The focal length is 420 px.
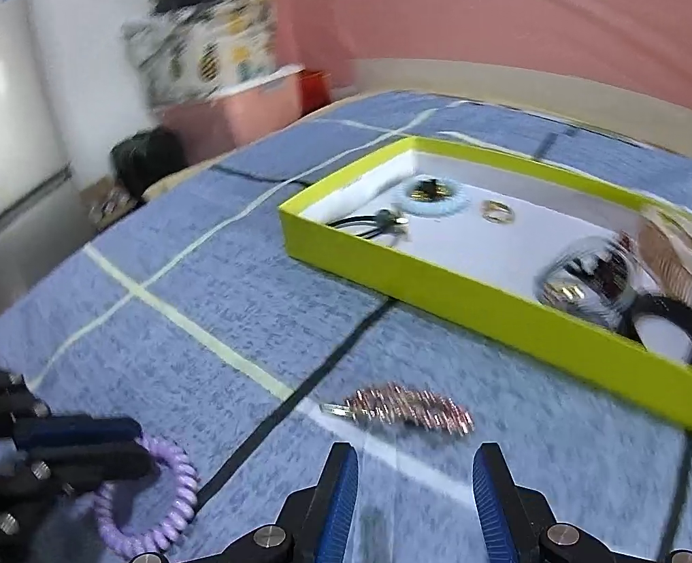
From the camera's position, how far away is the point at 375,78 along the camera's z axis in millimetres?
1654

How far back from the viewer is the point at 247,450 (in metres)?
0.158

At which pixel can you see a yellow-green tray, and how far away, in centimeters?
[504, 317], 17.2 centimeters

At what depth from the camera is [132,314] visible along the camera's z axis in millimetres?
246

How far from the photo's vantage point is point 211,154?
146.1 centimetres

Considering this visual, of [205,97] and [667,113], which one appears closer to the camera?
[667,113]

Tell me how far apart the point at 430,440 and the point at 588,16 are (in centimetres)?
139.8

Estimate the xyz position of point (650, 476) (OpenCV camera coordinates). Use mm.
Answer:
(117, 73, 117)

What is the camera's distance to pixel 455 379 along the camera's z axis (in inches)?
6.76

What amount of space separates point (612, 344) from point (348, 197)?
0.663ft

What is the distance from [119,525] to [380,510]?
110 millimetres

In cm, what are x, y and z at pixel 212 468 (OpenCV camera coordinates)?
(-5.7, 7.3, 15.2)

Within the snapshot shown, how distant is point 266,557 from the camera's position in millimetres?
66

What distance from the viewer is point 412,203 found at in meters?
0.283

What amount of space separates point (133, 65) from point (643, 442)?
1889mm

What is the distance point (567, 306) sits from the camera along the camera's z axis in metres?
0.187

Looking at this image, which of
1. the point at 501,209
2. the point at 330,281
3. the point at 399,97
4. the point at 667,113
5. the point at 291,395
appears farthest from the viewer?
the point at 667,113

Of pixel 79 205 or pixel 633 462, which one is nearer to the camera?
pixel 633 462
